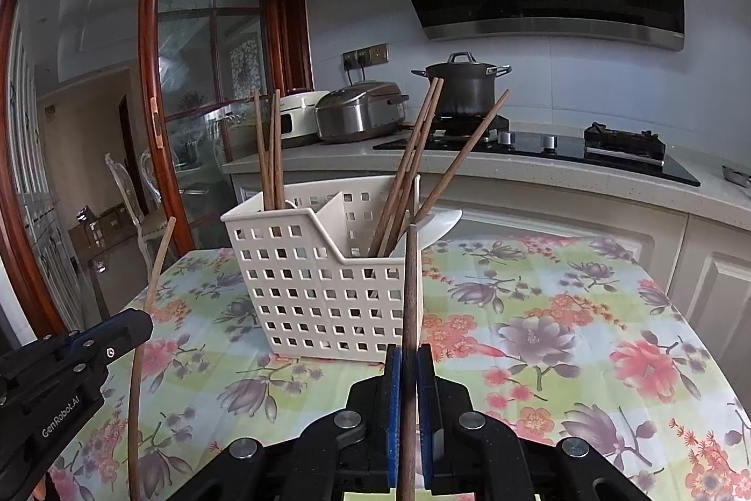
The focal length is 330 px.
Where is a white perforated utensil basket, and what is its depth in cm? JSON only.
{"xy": [321, 298], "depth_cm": 25.6}
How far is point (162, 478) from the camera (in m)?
0.17
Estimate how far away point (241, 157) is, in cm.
140.8
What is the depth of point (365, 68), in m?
1.28
